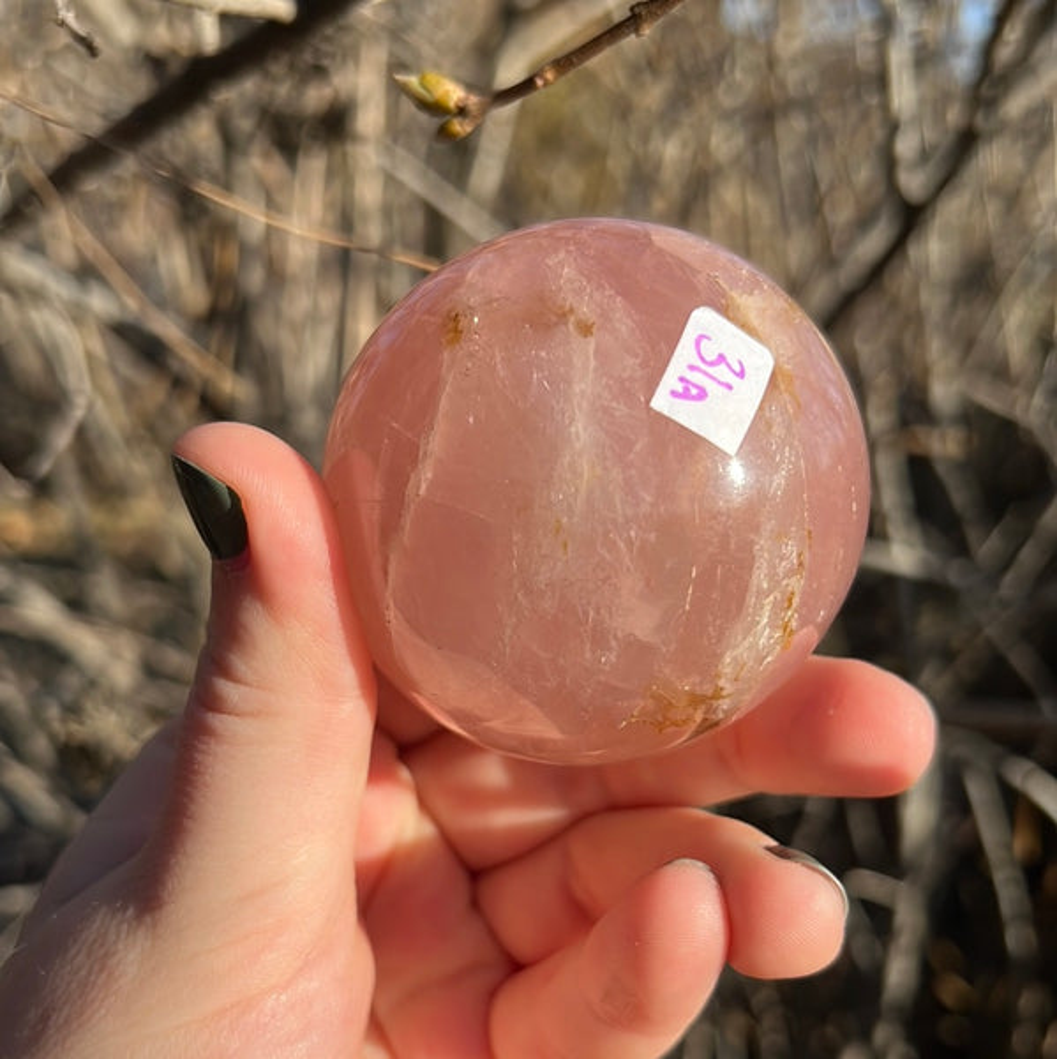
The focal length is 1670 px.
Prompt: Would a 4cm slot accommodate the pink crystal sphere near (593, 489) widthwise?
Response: no

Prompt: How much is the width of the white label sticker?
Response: ~1.2cm

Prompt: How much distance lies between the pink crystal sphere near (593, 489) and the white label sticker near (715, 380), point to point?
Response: ~2.0cm

